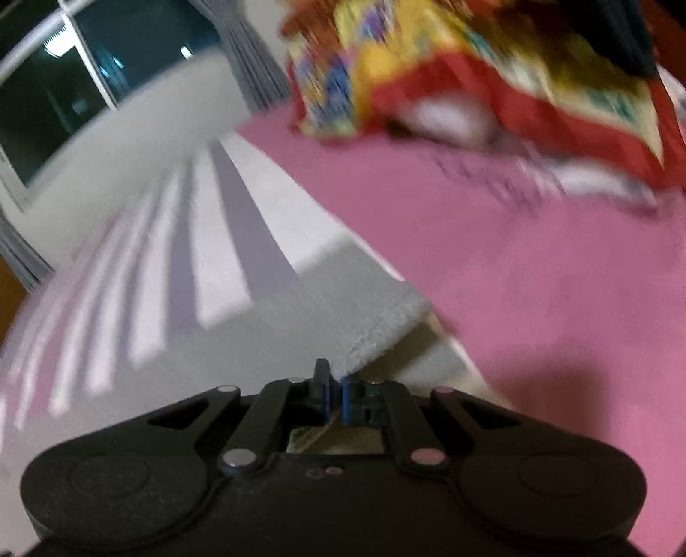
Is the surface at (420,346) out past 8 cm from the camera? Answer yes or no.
Yes.

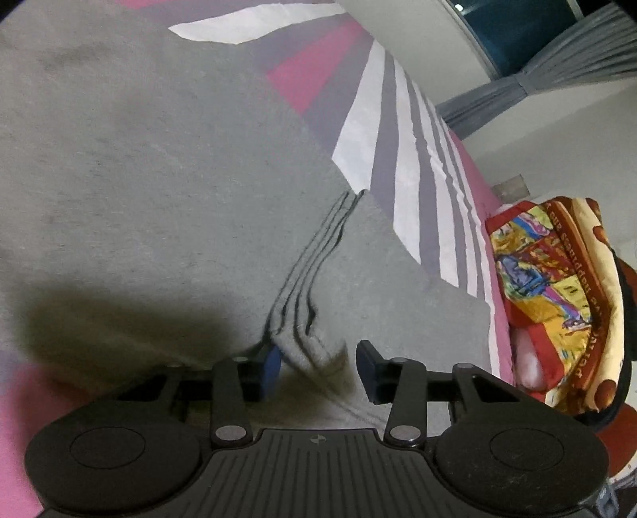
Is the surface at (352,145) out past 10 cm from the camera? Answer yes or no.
Yes.

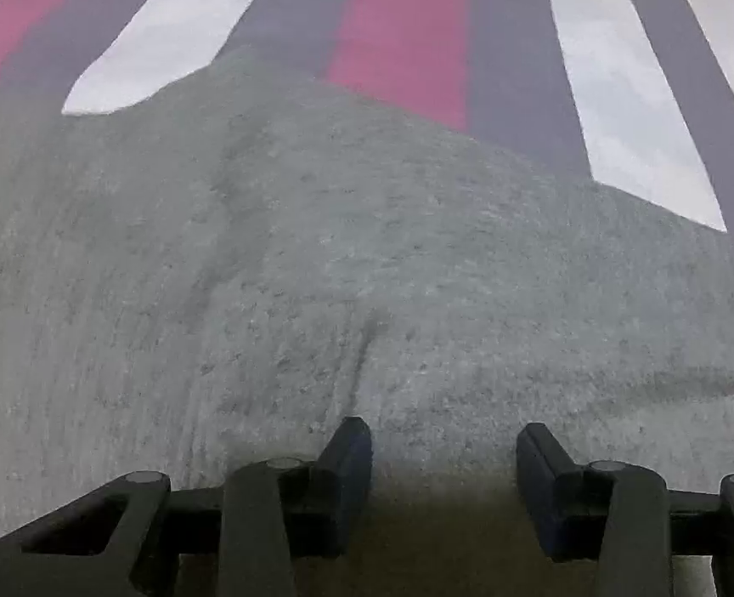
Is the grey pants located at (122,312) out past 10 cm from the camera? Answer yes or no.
Yes.

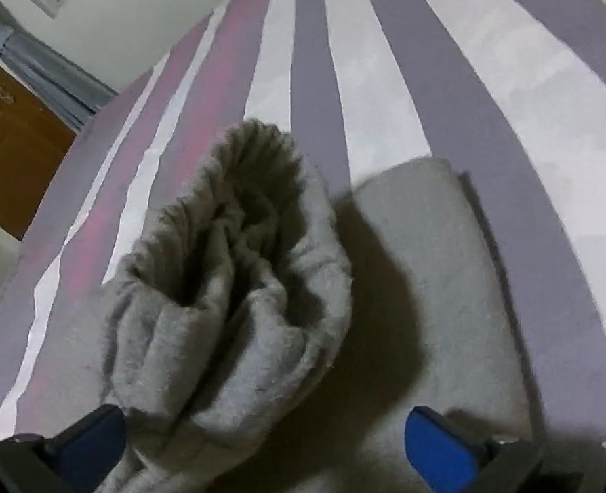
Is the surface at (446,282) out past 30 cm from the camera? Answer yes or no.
No.

